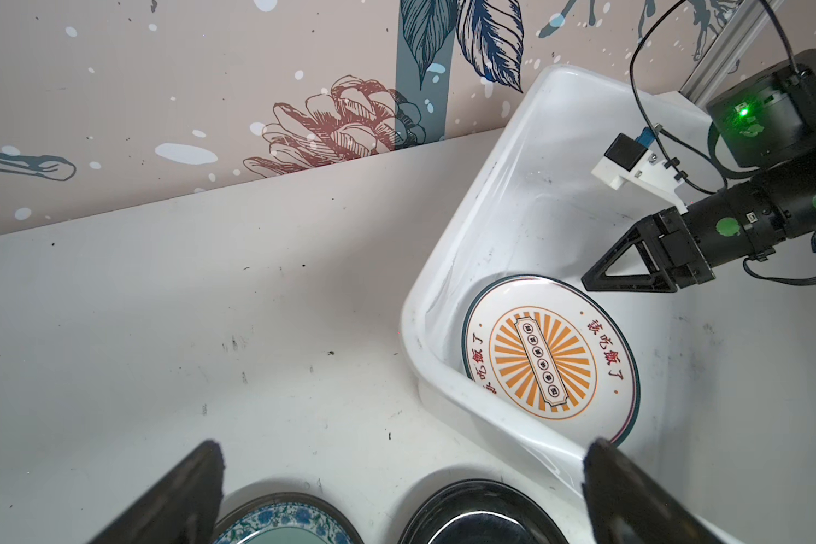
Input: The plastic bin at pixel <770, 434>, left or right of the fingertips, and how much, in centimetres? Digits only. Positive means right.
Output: 29.4
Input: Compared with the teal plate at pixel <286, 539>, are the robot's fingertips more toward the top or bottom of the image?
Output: top
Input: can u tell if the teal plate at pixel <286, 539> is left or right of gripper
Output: left
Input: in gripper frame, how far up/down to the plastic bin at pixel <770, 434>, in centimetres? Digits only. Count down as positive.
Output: 16.8
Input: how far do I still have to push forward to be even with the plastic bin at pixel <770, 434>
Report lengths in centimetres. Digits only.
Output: 13.2
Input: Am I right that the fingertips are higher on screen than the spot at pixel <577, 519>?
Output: yes
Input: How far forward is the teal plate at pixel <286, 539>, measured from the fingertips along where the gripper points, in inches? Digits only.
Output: 3.9
